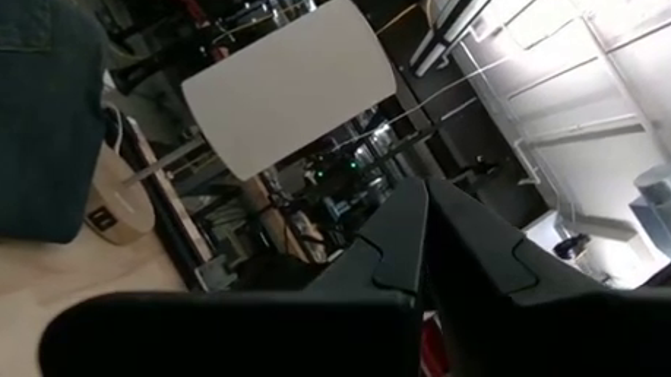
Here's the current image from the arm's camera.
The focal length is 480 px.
Is the dark denim garment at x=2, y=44 on the left or right of the gripper as seen in the photo?
1. left 2. right
-> 1
Distance from the jaw tips to the dark denim garment along the approach axis?
1. 28 cm 2. 14 cm
-> 1
